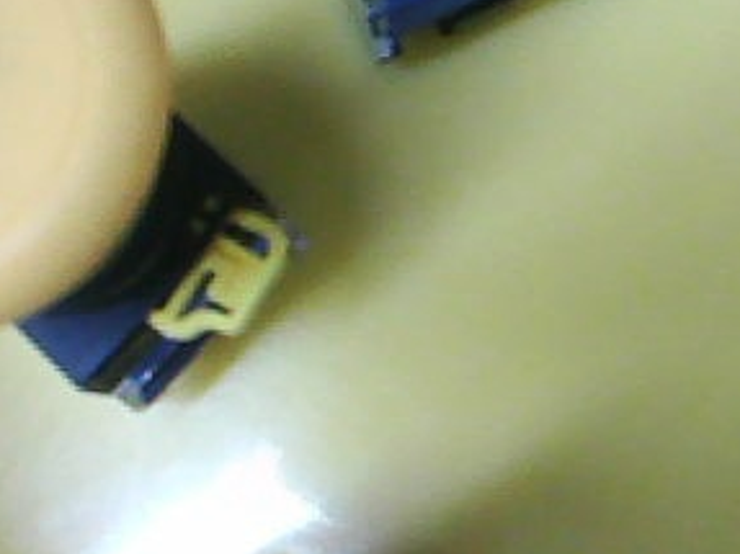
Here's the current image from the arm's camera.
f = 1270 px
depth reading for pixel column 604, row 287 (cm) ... 16.9
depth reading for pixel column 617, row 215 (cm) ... 17.0
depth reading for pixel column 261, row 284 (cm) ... 13.6
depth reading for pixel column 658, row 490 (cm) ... 16.5
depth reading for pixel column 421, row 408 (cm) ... 16.8
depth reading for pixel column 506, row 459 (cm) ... 16.6
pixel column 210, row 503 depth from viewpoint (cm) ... 16.7
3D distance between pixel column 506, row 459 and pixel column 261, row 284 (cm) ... 4.8
